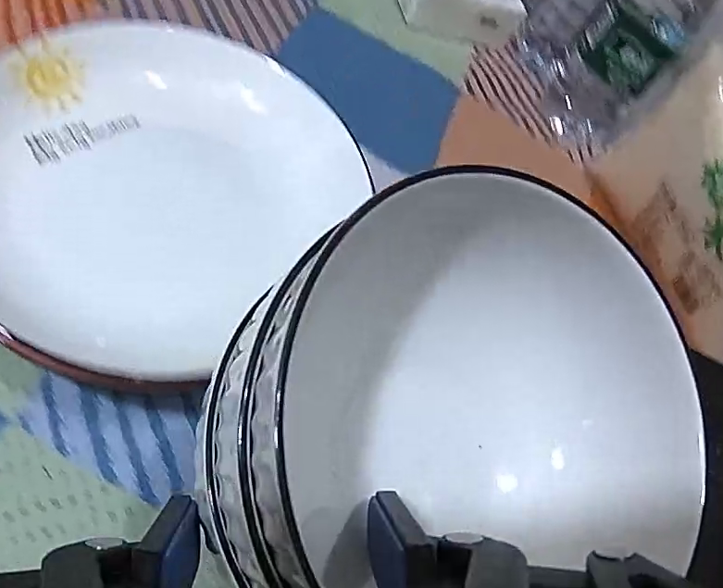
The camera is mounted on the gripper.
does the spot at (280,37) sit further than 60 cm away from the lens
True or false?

false

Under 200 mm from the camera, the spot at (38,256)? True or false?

false

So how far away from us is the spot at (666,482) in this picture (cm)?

16.2 cm

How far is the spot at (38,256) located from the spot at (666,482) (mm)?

250 mm

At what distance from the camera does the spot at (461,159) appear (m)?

0.450 m

